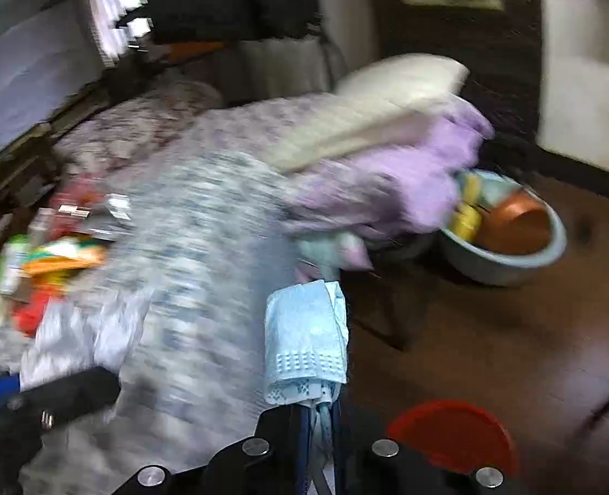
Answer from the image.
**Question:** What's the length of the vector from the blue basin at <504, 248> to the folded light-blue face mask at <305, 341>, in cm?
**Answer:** Close to 78.9 cm.

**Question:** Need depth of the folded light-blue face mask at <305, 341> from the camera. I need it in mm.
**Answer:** The camera is 106 mm from the folded light-blue face mask at <305, 341>.

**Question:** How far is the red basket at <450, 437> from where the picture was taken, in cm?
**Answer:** It's roughly 47.4 cm from the lens.

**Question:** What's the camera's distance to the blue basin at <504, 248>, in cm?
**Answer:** Approximately 72.5 cm.

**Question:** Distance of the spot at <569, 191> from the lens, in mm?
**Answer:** The depth is 1057 mm.

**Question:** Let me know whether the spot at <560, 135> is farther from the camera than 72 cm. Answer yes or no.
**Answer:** yes

